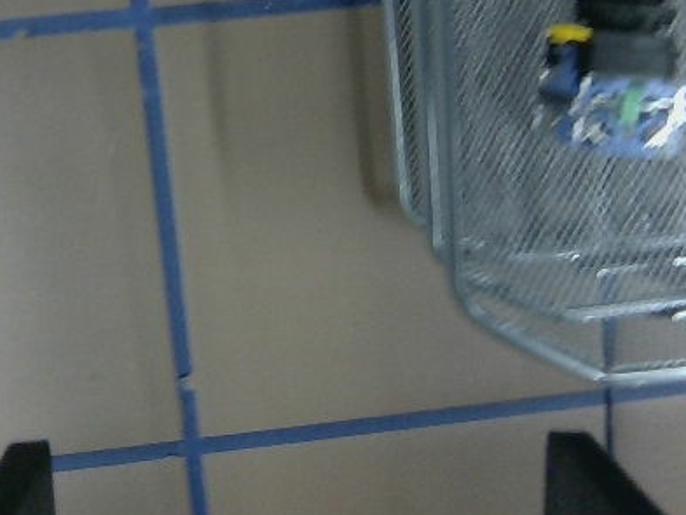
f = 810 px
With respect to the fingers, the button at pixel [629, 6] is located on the right.
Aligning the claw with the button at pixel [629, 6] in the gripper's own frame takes 16.3 cm to the right and 10.4 cm up.
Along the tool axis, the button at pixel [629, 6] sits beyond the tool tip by 21.5 cm.
